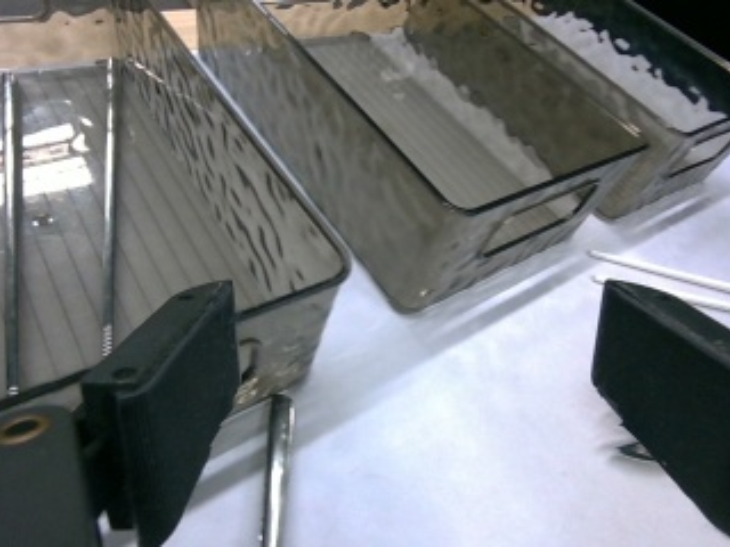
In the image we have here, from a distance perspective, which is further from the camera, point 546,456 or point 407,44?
point 407,44

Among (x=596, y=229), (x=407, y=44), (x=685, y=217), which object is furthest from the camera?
(x=407, y=44)

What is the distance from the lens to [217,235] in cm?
25.5

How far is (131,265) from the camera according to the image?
23.2 centimetres

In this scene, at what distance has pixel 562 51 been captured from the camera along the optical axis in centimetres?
32.7

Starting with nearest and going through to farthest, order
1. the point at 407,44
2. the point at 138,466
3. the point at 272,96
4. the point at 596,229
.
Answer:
the point at 138,466, the point at 272,96, the point at 596,229, the point at 407,44

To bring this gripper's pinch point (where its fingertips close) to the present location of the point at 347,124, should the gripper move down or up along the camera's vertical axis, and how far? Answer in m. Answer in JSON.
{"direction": "up", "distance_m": 0.077}

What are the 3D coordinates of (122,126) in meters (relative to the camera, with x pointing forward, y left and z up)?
(0.288, 0.140, 0.085)

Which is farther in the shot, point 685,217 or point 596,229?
point 685,217

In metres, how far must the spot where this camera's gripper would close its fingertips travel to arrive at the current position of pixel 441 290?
0.14

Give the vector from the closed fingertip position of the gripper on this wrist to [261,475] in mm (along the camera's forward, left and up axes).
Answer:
(76, 52, -69)

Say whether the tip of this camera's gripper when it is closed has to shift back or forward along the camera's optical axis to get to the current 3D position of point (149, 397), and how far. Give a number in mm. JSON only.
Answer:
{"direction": "back", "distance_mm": 49}

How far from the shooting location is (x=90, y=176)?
260 mm

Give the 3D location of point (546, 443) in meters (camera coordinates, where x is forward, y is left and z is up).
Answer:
(0.224, -0.083, -0.078)

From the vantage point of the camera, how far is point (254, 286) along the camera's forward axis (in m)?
0.24

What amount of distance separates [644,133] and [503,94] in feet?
0.31

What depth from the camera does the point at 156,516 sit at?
68 millimetres

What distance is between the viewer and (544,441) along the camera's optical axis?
0.22 m

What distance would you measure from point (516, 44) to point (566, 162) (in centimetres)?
8.3

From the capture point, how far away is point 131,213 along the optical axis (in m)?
0.25

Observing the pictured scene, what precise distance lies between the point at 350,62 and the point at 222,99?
21.7 centimetres

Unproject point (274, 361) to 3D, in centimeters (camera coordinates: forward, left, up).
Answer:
(18.1, 3.3, -3.2)

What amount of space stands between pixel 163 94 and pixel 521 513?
268 mm

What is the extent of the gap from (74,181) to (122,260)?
0.06 meters

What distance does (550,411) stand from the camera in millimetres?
235

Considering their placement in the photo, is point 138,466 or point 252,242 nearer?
point 138,466

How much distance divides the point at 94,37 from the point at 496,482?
1.108 ft
